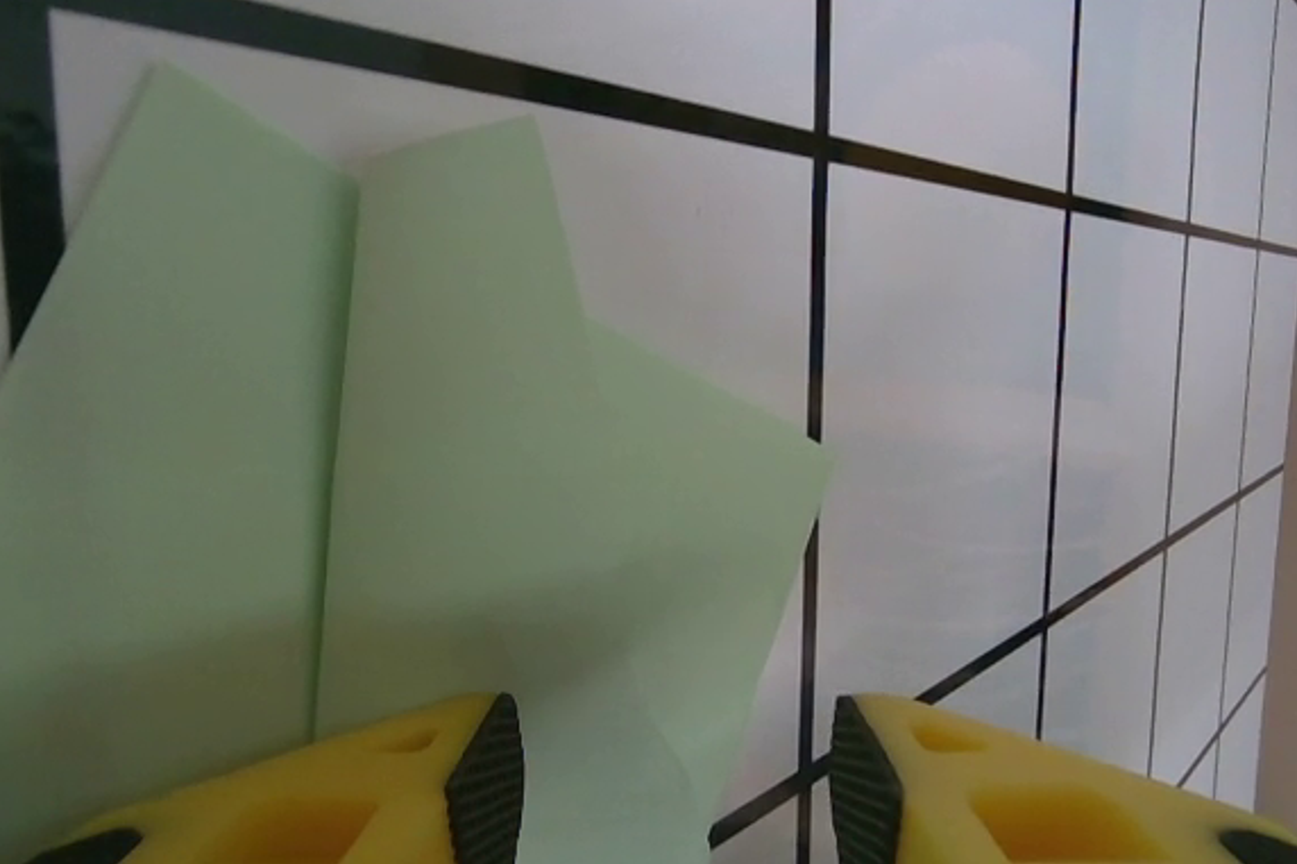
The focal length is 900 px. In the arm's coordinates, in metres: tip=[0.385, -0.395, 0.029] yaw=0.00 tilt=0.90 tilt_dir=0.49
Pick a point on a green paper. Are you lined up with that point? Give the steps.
Green paper: at (134, 515)
Where the gripper would land if lowered straight down: (570, 691)
Error right in the picture ≈ -0.044 m
Error up in the picture ≈ 0.027 m
Picture right, in the arm's axes = (cos(yaw), sin(yaw)) = (cos(0.00), sin(0.00)) = (1.000, 0.000)
Picture up, in the arm's axes = (-sin(yaw), cos(yaw)) = (0.000, 1.000)
Move = error right × picture right + error up × picture up = -0.044 × (1.000, 0.000) + 0.027 × (0.000, 1.000) = (-0.044, 0.027) m
Target = tip + move = (0.385, -0.395) + (-0.044, 0.027) = (0.341, -0.368) m
Distance to move = √((-0.044)² + 0.027²) = 0.052 m
Lined up (within 0.02 m)? 0.052 ≥ 0.02, so no
